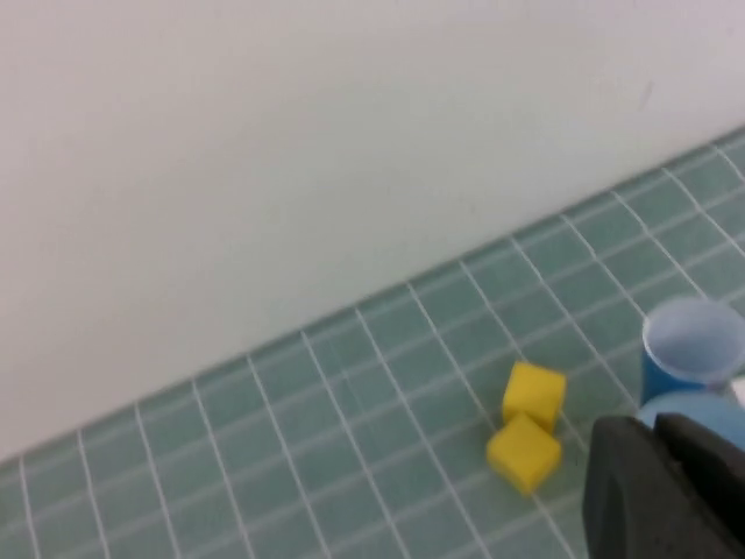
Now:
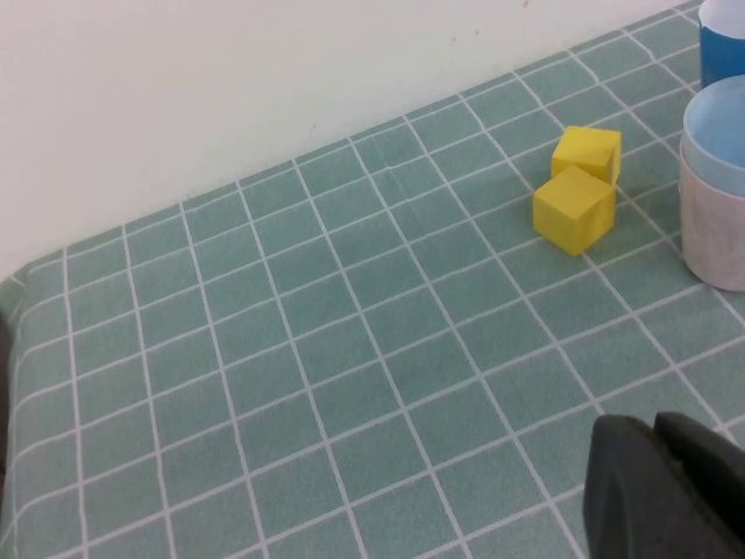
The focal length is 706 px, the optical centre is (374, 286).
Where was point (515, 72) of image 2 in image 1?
[462, 261]
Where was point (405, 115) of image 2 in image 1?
[358, 308]
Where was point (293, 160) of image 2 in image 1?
[248, 356]
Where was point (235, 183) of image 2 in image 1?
[191, 382]
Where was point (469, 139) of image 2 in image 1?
[422, 342]
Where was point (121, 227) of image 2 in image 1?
[77, 433]
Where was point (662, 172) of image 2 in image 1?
[602, 400]
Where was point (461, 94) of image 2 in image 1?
[411, 284]
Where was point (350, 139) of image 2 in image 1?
[305, 334]
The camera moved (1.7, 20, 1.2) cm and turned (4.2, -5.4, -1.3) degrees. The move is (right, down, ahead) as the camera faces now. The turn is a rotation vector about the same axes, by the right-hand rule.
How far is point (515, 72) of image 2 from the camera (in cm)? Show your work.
Match in image 1: (462, 261)
Lens distortion: small
Corrected for the turn = (462, 261) rotated by (-4.2, 5.4, 1.3) degrees = (531, 316)
Shift in y = 316 - 72 = 244 px
Pixels from centre = 316 - 286 = 30 px
Depth = (focal length * move down - pixels from centre * move ahead) / shift = (706 * 20 - 30 * 1.2) / 244 = (14120 - 36) / 244 = 14084 / 244 = 57.7 cm
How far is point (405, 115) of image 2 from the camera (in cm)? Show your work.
Match in image 1: (358, 308)
Lens distortion: small
Corrected for the turn = (358, 308) rotated by (-4.2, 5.4, 1.3) degrees = (424, 361)
Shift in y = 361 - 115 = 246 px
Pixels from centre = 361 - 286 = 75 px
Depth = (focal length * move down - pixels from centre * move ahead) / shift = (706 * 20 - 75 * 1.2) / 246 = (14120 - 90) / 246 = 14030 / 246 = 57.0 cm
